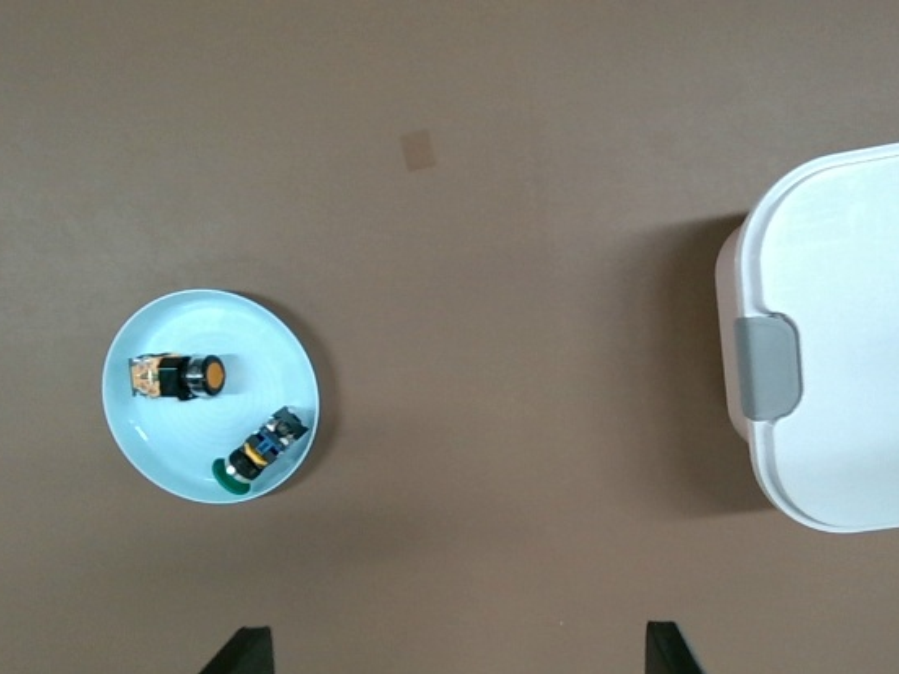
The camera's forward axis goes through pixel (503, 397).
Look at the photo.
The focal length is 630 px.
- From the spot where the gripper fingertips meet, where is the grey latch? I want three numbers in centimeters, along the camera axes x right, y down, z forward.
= (17.3, -8.2, 21.8)
